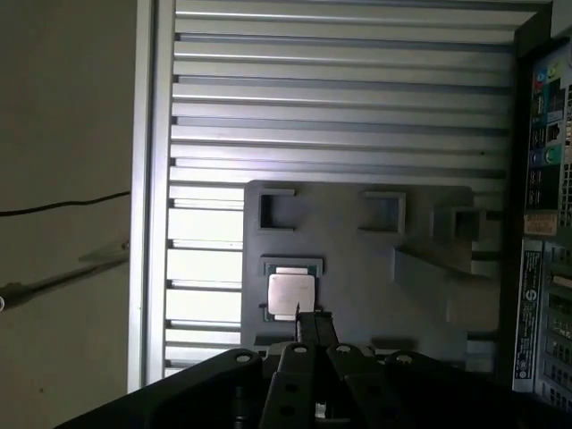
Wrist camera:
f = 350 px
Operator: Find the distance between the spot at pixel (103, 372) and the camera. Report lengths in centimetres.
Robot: 120.4
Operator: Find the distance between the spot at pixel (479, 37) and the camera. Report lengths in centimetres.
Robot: 33.3
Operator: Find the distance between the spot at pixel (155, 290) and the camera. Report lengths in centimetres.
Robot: 34.5
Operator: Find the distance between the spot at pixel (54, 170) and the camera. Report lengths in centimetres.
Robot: 117.3
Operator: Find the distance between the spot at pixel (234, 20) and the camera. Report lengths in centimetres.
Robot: 33.6
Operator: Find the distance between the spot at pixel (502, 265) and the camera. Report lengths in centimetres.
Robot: 33.7
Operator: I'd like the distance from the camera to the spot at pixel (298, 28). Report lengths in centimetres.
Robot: 33.6
